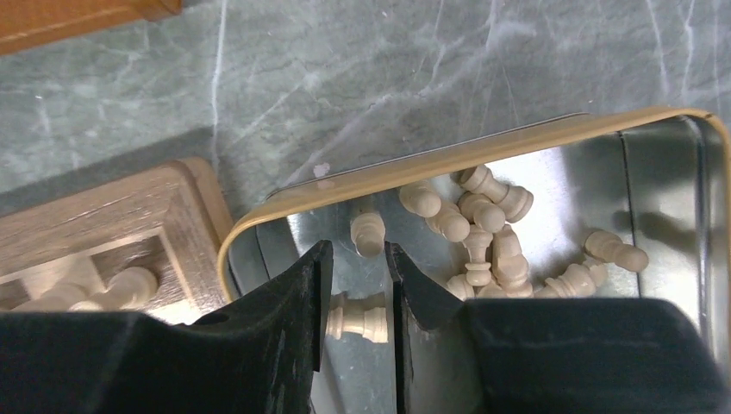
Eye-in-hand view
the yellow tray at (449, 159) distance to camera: 134 mm
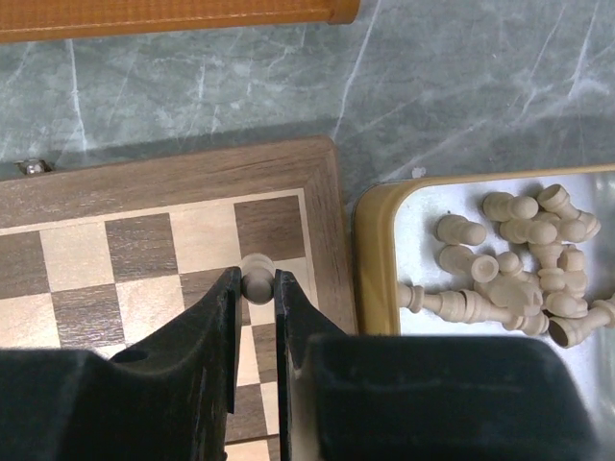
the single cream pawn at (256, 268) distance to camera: 160 mm
